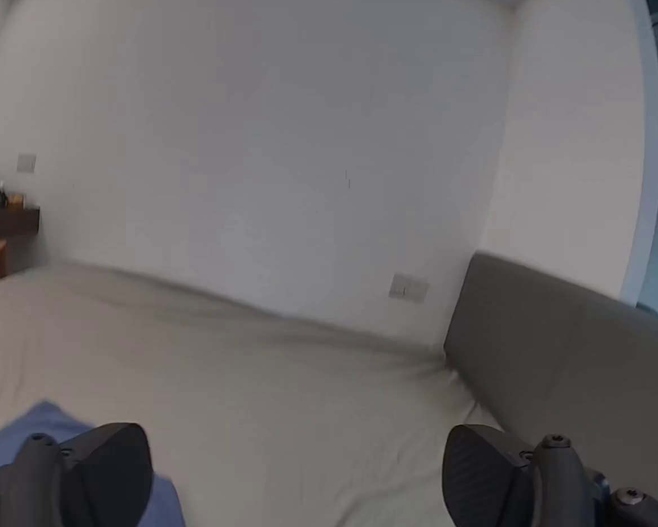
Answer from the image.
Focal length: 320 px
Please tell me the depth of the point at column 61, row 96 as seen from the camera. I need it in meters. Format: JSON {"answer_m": 1.181}
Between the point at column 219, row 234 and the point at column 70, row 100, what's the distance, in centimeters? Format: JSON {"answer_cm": 117.0}
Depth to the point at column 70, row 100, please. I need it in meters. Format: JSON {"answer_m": 1.194}
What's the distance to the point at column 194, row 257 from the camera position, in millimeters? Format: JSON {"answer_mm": 1385}
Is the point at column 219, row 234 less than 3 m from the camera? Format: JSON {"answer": true}
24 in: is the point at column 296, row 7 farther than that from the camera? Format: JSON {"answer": true}
